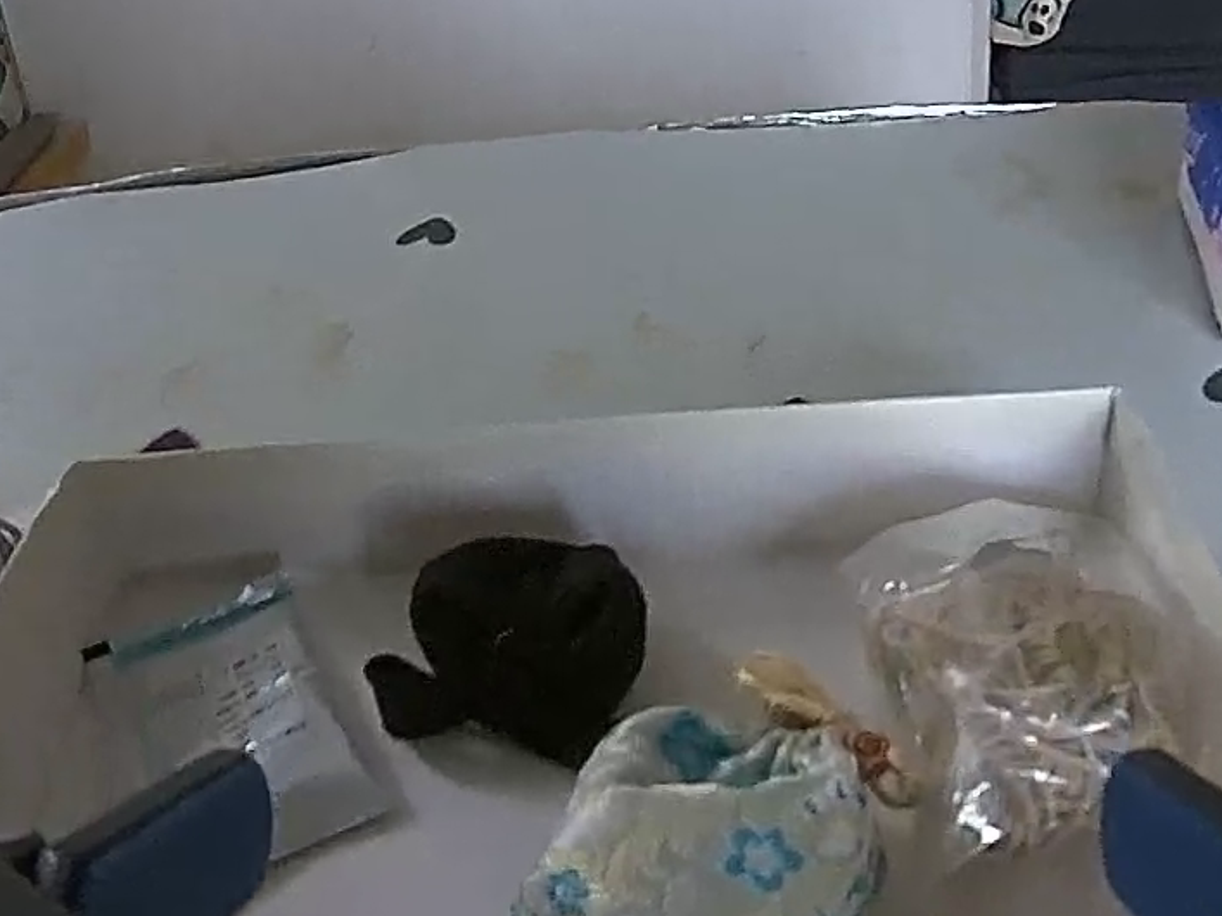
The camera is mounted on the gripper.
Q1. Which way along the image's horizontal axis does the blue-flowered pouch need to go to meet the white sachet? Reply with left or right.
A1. left

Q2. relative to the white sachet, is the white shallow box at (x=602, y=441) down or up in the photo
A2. up

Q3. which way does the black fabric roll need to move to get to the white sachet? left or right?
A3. left

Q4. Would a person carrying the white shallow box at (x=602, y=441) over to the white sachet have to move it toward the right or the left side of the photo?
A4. left

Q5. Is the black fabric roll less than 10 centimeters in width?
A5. Yes.

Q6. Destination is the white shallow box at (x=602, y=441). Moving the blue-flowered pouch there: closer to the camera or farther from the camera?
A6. farther

